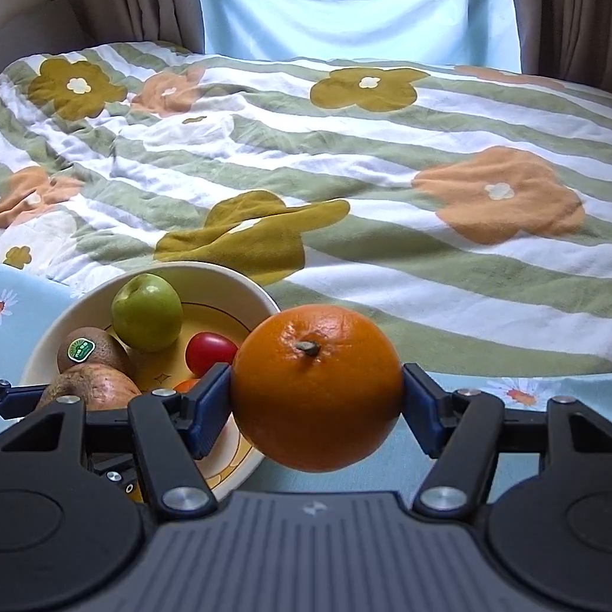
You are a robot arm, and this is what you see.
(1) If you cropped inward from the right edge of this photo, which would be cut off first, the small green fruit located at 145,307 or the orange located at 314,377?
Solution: the orange
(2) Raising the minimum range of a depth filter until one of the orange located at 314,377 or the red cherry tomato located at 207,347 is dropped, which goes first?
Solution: the orange
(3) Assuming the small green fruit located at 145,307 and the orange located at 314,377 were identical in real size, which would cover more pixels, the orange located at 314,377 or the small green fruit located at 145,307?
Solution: the orange
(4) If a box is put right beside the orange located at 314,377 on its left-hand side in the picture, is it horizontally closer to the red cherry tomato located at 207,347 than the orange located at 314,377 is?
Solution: yes
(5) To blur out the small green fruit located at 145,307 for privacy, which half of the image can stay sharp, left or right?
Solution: right
